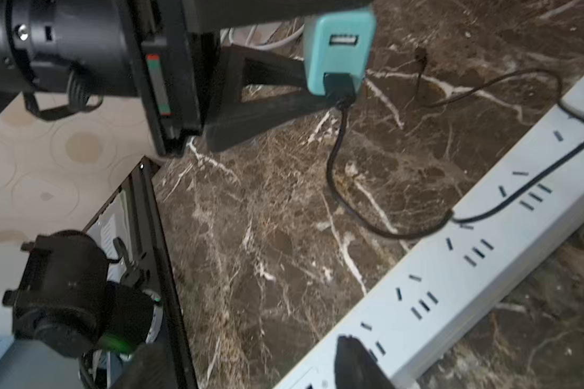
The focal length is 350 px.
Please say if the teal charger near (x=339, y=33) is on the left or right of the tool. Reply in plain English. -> Compared with the jaws, the teal charger near (x=339, y=33) is off to the right.
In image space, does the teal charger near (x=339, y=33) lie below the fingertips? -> No.
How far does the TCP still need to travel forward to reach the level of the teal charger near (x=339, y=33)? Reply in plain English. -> The fingertips would draw even with the teal charger near (x=339, y=33) after a forward move of 9.7cm.
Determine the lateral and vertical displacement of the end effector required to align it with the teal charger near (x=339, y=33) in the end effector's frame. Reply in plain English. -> The sideways and vertical offset from the gripper's axis to the teal charger near (x=339, y=33) is 3.8cm right and 6.4cm up.
